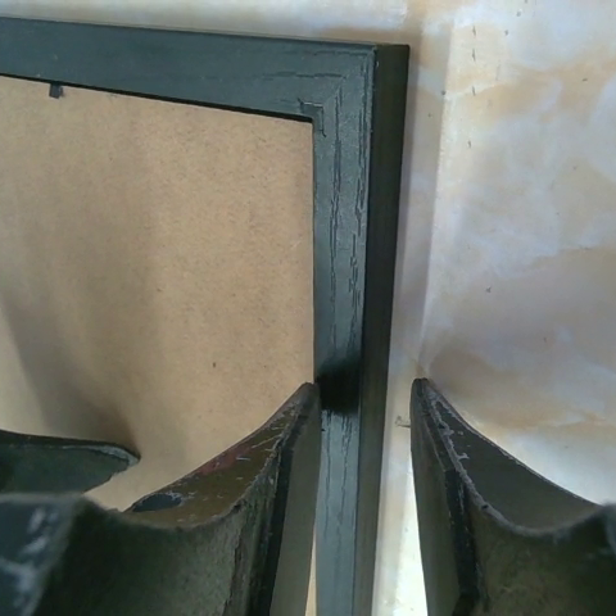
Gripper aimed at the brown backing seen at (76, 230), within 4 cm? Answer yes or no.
no

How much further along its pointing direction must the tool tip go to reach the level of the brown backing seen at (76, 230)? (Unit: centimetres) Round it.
Only counting the approach direction, the brown backing seen at (76, 230) is forward of the fingertip plane by 6 cm.

